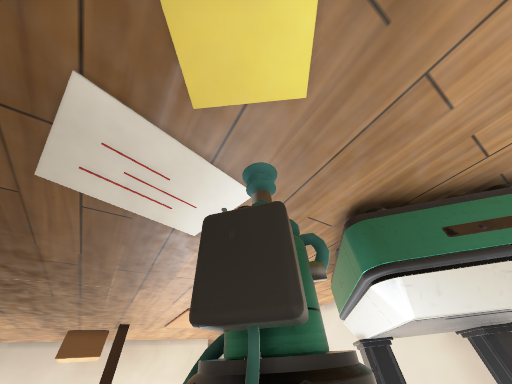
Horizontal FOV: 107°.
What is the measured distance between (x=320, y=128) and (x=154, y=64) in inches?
10.24

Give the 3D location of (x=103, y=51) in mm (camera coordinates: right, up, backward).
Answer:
(-184, 169, -229)

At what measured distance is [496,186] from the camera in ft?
1.515

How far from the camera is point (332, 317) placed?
125.4 cm

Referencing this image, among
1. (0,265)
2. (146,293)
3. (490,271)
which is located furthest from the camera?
(146,293)

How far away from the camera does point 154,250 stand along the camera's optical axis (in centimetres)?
59.0

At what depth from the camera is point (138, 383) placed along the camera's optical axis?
1.663 m

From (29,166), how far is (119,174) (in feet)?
0.474

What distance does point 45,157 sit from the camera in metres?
0.323

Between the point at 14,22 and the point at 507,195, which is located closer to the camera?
the point at 14,22

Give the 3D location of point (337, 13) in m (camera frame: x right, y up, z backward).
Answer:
(0.094, 0.207, -0.220)

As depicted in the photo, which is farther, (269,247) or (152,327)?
(152,327)

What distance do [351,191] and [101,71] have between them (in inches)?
19.70

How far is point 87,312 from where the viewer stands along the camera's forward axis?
3.354 feet

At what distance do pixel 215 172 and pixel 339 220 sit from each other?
381mm

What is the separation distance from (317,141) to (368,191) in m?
0.217

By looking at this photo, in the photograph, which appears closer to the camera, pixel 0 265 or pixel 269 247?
pixel 269 247

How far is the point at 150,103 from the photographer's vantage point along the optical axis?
0.276m

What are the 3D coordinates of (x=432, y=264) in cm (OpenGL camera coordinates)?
(33.2, -13.6, -35.7)

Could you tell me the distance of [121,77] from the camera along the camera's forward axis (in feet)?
0.819

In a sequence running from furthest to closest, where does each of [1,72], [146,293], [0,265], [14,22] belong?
[146,293] > [0,265] > [1,72] > [14,22]

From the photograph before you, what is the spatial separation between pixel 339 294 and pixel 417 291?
0.374 meters

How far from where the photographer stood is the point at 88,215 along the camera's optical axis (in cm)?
44.5
